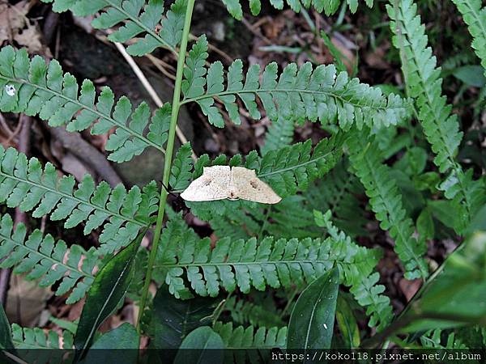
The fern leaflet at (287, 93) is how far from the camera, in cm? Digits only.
29.3
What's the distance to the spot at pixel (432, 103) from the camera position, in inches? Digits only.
12.6
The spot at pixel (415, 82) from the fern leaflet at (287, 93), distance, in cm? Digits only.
6.3
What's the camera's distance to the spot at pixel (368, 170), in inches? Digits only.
13.3
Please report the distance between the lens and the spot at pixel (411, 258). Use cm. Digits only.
33.5
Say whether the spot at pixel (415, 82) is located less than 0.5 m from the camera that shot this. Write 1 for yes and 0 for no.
1
